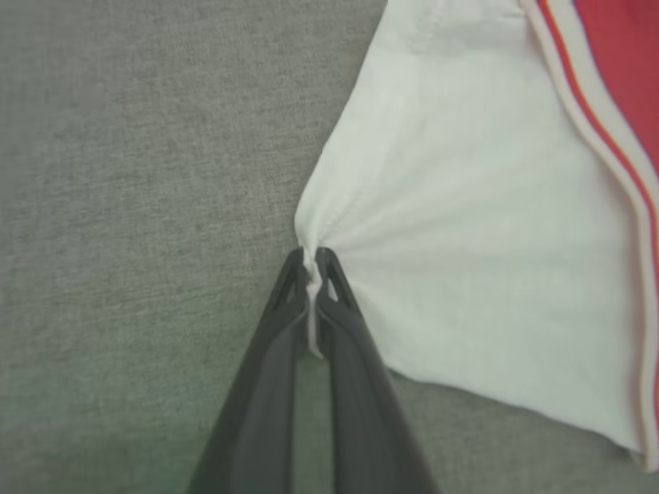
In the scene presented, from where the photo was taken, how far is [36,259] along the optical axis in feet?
0.29

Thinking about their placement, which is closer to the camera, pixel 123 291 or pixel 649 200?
pixel 123 291

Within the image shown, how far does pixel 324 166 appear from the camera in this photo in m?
0.11

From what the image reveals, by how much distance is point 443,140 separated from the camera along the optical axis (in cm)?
11.1

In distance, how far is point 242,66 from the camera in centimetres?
11.2

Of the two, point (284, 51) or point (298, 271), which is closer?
point (298, 271)

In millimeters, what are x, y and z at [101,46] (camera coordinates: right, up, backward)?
(-80, 71, -107)

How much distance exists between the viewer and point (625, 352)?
110 mm

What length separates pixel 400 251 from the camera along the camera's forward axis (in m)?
0.10

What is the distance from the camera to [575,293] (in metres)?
0.11

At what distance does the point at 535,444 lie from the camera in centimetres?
10.3

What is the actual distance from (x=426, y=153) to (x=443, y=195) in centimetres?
1.5

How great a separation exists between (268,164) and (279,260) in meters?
0.03

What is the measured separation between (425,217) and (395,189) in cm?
1.2

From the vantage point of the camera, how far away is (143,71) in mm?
107

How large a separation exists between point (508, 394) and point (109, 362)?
0.379ft

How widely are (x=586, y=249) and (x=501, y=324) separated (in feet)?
0.13

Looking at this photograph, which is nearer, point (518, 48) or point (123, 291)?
point (123, 291)

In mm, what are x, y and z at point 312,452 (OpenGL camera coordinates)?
(-5, -57, -93)

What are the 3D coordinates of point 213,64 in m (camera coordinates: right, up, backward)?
(-0.040, 0.064, -0.111)

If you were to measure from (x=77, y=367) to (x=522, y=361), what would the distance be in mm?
129
